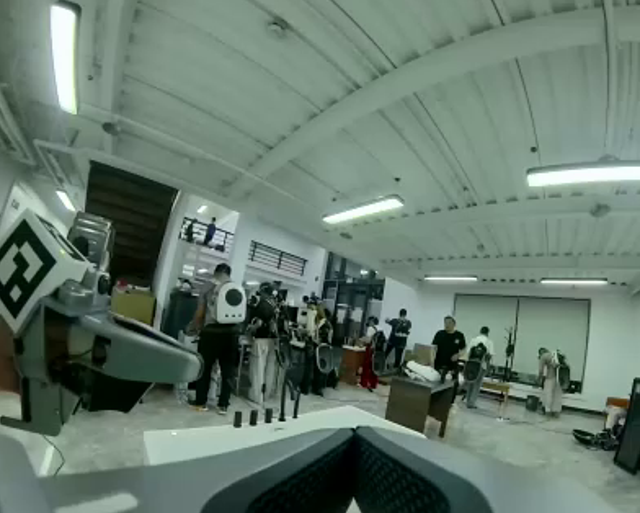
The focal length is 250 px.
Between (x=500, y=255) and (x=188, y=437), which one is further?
(x=500, y=255)

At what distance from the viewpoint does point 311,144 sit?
83.29 inches

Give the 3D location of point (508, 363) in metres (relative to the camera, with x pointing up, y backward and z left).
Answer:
(-2.245, -4.066, -4.147)

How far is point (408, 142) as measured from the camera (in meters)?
2.06

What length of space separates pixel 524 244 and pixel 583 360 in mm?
3179

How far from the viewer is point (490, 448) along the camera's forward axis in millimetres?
1821

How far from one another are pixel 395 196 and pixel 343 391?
340.9 centimetres

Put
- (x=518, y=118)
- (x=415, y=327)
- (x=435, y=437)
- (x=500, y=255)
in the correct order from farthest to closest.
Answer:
(x=415, y=327), (x=500, y=255), (x=435, y=437), (x=518, y=118)

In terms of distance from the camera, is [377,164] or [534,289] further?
[534,289]

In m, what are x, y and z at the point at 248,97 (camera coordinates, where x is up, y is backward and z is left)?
(1.342, -1.944, 0.615)

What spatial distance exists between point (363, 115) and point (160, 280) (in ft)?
10.01

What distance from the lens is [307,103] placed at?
1.92 meters

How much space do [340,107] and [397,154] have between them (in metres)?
0.75

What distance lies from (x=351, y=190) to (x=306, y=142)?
3.623 feet

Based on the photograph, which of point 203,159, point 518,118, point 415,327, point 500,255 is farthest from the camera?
point 415,327

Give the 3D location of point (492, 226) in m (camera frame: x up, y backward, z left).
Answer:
(0.507, -2.929, -2.354)

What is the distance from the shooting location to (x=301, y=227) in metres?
4.16

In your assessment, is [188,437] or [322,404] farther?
[322,404]

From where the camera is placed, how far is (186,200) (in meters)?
3.40

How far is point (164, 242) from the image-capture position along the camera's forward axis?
11.226ft

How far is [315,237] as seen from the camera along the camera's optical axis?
14.224 ft

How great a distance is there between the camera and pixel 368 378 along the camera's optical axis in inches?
176.37

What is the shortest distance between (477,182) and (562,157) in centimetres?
86.8
